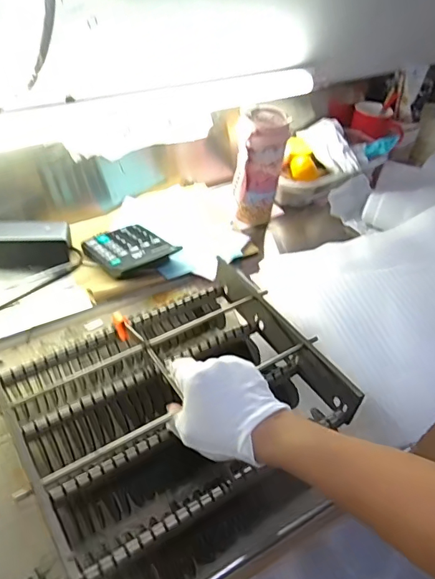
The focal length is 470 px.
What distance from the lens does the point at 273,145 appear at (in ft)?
2.49

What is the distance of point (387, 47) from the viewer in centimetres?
113.2

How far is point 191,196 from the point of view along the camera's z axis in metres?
0.88

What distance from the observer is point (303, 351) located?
0.52 m

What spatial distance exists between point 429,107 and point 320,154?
38.1 centimetres

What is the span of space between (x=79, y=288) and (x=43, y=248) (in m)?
0.10

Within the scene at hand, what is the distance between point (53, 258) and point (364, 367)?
0.59 m

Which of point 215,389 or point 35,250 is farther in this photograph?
point 35,250

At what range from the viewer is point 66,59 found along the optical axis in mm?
670

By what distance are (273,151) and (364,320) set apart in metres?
0.35

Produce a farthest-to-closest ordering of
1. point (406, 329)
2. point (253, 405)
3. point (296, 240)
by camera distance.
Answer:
point (296, 240)
point (406, 329)
point (253, 405)

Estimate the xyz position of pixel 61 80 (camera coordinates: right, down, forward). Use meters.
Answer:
(-0.232, -0.311, 0.683)

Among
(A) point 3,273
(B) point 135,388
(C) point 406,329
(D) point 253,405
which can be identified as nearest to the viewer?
(D) point 253,405

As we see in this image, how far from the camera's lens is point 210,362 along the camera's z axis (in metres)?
0.44

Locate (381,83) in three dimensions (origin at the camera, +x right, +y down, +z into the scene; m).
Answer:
(0.364, -0.461, 1.069)

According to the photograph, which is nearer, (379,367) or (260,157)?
(260,157)

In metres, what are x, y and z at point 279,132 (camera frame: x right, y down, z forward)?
(0.099, -0.252, 0.759)

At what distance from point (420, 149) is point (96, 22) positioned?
808 mm

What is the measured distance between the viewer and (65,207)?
2.879 feet

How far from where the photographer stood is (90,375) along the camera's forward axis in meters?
0.53

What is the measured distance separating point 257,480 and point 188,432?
8.3 centimetres

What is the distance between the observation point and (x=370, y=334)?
0.88 m
